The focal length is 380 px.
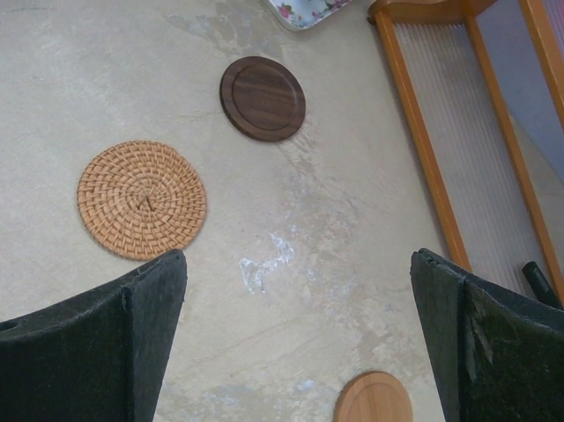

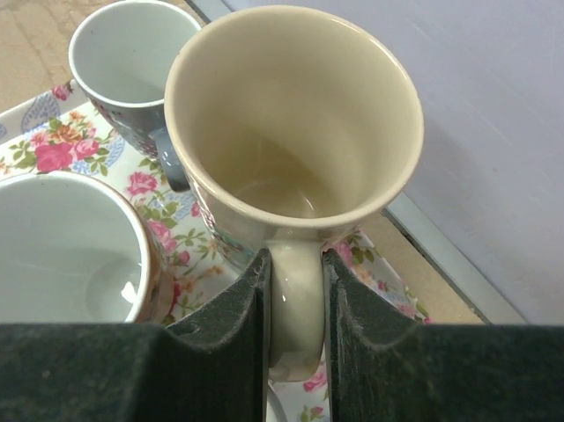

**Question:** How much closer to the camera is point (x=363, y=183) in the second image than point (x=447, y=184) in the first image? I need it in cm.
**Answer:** 28.5 cm

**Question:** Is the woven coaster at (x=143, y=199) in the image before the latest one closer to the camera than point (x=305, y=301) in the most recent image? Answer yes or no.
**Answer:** No

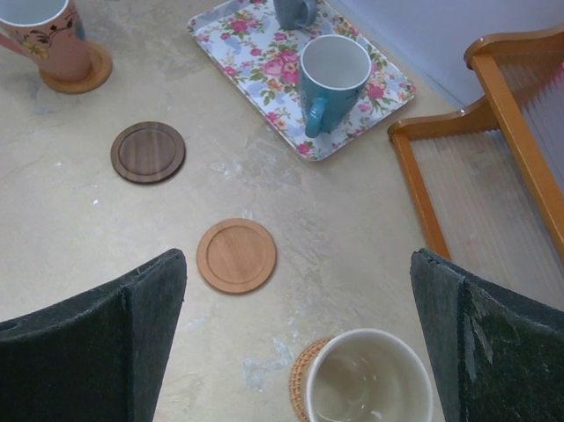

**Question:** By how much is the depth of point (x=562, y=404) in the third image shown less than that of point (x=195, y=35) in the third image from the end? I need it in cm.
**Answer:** 31.0 cm

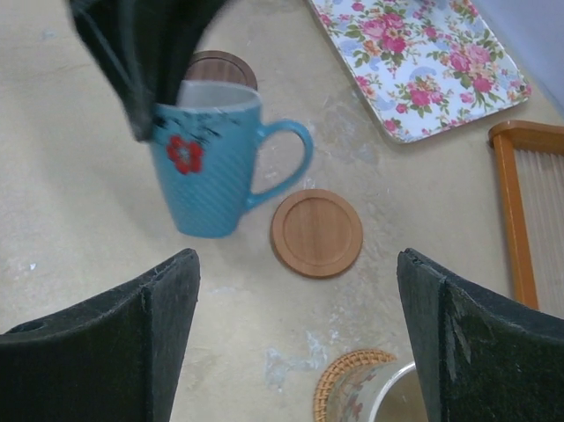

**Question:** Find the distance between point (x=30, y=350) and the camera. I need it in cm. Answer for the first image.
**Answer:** ~6.6 cm

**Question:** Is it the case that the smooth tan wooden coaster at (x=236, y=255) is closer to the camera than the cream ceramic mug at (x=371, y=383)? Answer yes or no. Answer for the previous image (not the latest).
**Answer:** No

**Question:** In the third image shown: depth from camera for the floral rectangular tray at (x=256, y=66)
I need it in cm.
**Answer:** ~55.5 cm

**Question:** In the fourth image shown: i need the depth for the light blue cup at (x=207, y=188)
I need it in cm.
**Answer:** ~26.3 cm

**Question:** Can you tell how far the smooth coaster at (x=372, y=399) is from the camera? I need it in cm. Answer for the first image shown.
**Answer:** ~36.4 cm

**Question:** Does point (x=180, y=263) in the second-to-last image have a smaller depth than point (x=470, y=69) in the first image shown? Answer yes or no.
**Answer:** Yes

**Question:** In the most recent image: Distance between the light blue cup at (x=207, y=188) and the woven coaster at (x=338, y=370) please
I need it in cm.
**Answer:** ~19.5 cm

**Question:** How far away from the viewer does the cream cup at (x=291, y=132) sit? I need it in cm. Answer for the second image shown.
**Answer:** ~19.5 cm

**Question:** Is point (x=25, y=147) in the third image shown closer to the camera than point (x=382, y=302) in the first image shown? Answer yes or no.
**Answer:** No

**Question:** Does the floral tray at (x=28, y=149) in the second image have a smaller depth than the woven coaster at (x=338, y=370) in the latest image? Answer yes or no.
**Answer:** Yes

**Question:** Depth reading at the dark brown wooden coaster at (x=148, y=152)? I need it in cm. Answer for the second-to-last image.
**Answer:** ~48.6 cm

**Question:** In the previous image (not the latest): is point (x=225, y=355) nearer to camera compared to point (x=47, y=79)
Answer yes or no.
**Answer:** Yes

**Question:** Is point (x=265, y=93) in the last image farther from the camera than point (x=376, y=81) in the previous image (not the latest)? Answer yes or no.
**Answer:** No

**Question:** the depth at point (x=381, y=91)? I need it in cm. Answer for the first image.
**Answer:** ~45.5 cm

